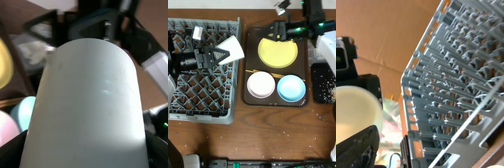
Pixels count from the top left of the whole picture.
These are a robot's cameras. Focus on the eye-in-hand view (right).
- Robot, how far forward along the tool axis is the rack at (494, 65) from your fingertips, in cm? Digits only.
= 20.2
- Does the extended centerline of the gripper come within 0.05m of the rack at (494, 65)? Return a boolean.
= False
